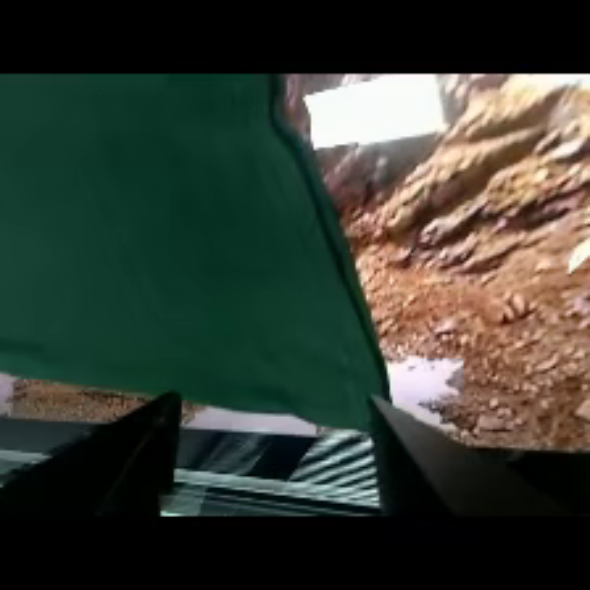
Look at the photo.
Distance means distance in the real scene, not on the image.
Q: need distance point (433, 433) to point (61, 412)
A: 412 mm
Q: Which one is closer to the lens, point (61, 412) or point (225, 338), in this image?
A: Point (225, 338) is closer to the camera.
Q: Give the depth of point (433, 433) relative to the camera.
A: That's 165 mm.
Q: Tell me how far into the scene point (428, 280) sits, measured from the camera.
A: Somewhere near 300 mm.
